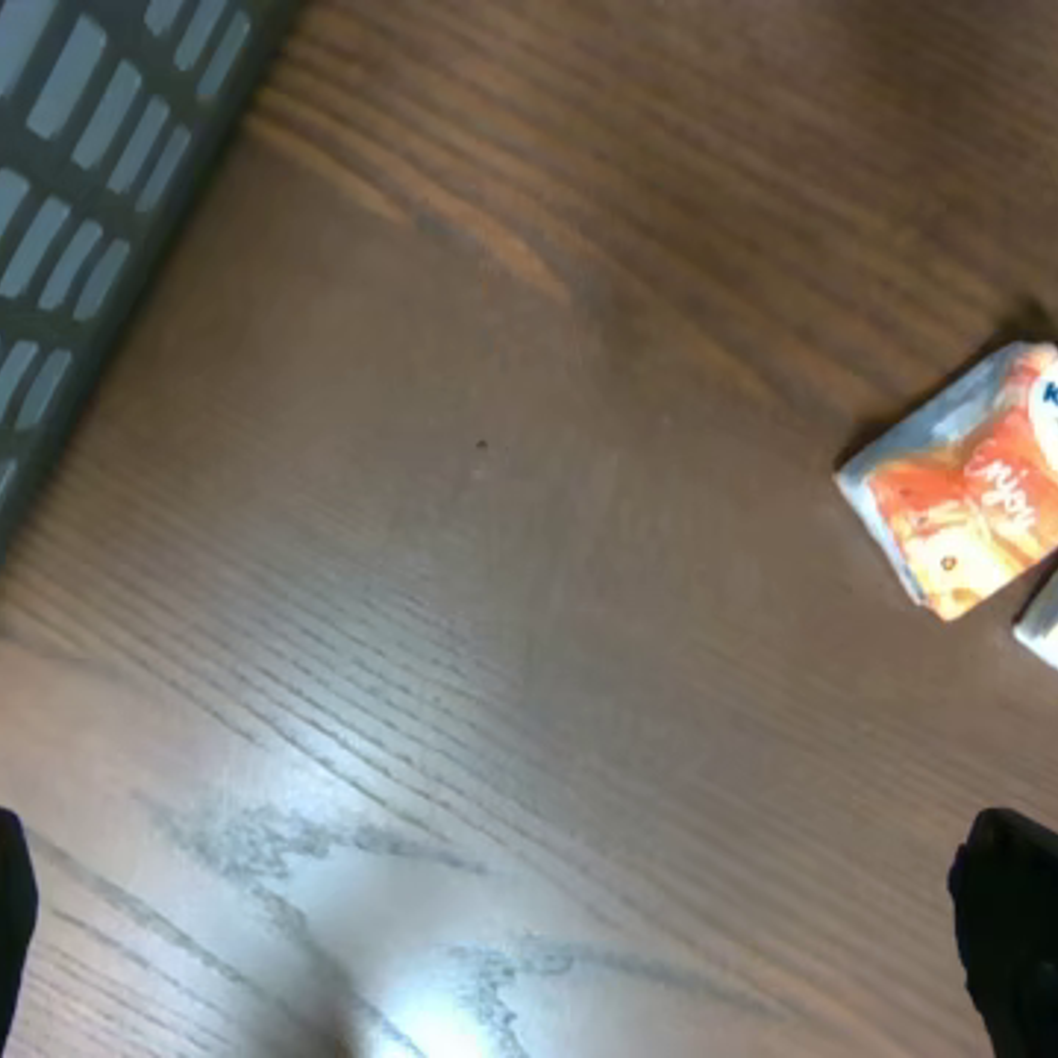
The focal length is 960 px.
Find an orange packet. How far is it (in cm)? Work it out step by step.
Position in the image: (1009, 465)
Edges: (935, 398), (1046, 553)
Apparent size = sqrt((1046 - 935)^2 + (553 - 398)^2) = 191 px
Real size: about 5.5 cm
Distance from the camera = focal length * real size / apparent size = 960 * 5.5 / 191 = 27.6 cm
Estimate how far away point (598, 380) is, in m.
0.312
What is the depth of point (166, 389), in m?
0.321
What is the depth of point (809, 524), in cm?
30.9
